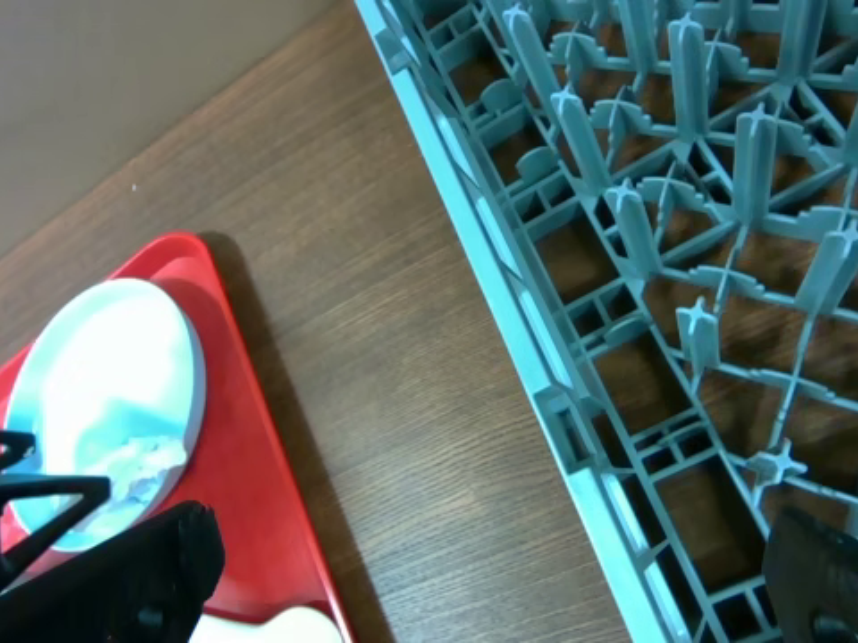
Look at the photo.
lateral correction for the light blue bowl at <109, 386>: left
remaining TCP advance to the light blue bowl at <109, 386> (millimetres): 278
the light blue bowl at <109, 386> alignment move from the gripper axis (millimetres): left: 270; down: 141
